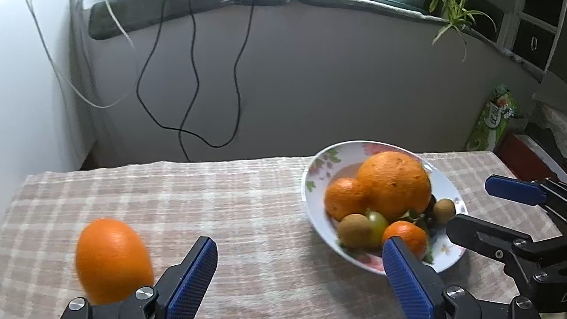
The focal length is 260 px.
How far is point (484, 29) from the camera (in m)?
1.34
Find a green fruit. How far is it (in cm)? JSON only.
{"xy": [379, 224], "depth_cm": 20.8}
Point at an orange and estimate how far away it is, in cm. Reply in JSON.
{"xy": [395, 182], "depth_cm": 21.5}
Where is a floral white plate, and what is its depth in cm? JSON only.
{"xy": [341, 159], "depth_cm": 28.7}
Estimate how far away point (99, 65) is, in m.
0.40
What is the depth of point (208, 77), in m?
0.48
